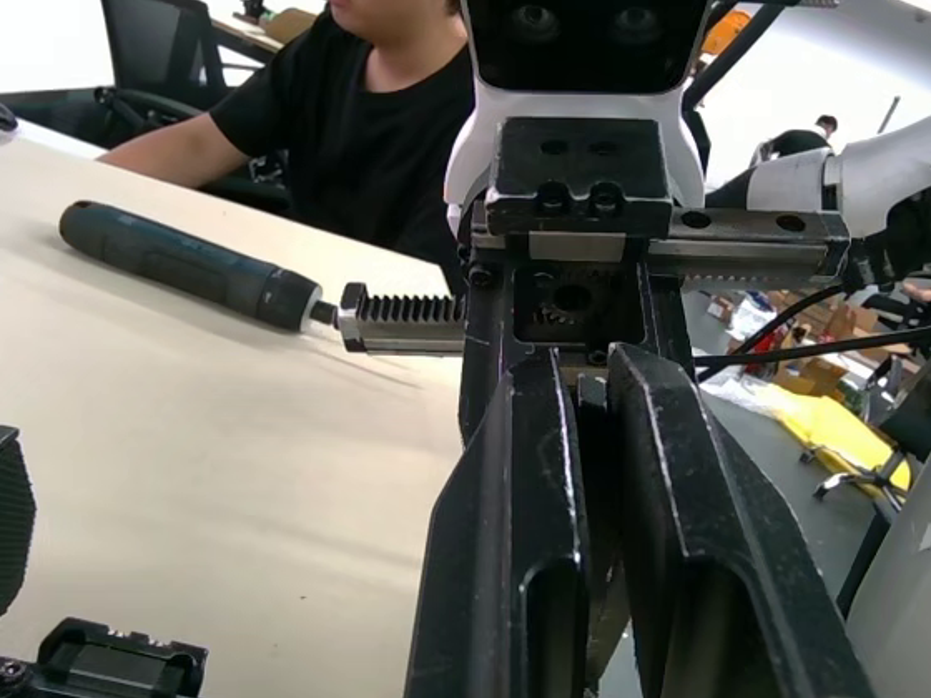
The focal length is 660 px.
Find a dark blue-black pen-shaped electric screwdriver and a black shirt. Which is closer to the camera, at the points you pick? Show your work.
Dark blue-black pen-shaped electric screwdriver: pixel (182, 263), depth ≈ 44.0 cm
Black shirt: pixel (358, 115), depth ≈ 88.6 cm
Comparison: 44.0 < 88.6
Closer to the camera: dark blue-black pen-shaped electric screwdriver
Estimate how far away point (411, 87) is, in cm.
87.3
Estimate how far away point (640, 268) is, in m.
0.132
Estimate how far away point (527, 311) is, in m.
0.131
